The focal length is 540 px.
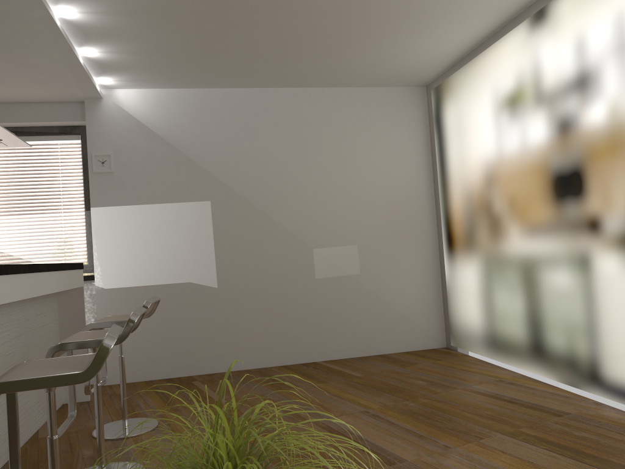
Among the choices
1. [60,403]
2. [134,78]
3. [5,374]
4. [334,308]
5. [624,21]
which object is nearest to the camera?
[5,374]

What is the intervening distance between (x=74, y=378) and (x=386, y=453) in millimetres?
1721

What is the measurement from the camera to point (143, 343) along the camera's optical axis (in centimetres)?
506

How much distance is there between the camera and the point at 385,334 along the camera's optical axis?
553 centimetres

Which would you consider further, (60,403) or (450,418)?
(60,403)

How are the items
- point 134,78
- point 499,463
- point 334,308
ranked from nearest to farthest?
1. point 499,463
2. point 134,78
3. point 334,308

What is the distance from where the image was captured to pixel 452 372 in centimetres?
455

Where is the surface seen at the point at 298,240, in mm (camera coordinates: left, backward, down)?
(137, -5393, 58)

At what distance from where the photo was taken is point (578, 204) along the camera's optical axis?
11.5ft

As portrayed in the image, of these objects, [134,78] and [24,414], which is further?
[134,78]

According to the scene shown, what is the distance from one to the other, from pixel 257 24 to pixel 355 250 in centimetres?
246

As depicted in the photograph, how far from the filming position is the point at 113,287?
16.5ft

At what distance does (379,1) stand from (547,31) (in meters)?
1.17

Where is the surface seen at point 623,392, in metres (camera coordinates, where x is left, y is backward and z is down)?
(-1.86, -3.23, 0.94)

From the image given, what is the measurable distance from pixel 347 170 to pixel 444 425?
2.94m

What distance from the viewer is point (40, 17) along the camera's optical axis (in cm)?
338

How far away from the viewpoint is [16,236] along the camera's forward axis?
517cm

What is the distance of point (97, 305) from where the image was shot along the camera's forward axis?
16.4 feet

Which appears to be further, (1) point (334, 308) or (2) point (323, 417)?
(1) point (334, 308)

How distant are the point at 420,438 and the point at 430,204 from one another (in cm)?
309

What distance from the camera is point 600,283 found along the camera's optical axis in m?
3.37

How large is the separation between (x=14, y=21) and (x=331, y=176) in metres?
3.03

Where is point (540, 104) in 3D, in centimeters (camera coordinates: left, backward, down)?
(-162, -384, -92)
